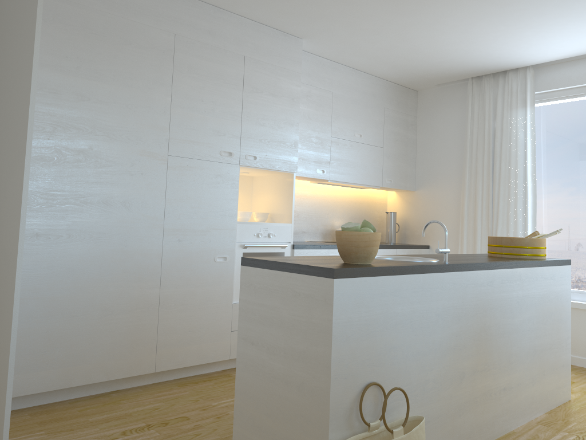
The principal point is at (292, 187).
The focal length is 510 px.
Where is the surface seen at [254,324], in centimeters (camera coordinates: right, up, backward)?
(-17, -61, -226)

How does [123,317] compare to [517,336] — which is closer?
[517,336]

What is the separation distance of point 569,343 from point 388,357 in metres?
2.02

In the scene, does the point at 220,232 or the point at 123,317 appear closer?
the point at 123,317

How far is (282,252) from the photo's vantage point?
416 cm

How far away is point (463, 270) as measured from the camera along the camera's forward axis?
2.56 metres

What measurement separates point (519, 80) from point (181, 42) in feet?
10.7

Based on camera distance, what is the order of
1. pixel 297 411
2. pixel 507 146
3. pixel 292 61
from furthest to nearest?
pixel 507 146 > pixel 292 61 > pixel 297 411

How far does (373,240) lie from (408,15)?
2.25 metres

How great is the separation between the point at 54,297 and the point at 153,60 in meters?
1.63

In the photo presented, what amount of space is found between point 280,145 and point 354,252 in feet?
6.83

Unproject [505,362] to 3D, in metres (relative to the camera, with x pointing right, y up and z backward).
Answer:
(1.19, -0.98, -2.84)

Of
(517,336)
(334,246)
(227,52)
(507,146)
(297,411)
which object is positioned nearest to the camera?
(297,411)

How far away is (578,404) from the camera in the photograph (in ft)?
11.0

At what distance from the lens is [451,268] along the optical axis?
249cm

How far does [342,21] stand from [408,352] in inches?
104

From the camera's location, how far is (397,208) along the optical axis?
19.4ft

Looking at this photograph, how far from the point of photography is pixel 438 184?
554cm

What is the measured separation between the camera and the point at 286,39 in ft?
13.8

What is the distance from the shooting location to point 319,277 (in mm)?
1990

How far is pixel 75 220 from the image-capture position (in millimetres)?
3042

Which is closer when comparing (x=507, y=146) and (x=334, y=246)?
(x=334, y=246)

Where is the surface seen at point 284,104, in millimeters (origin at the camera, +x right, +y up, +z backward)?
(-69, 689, -4189)
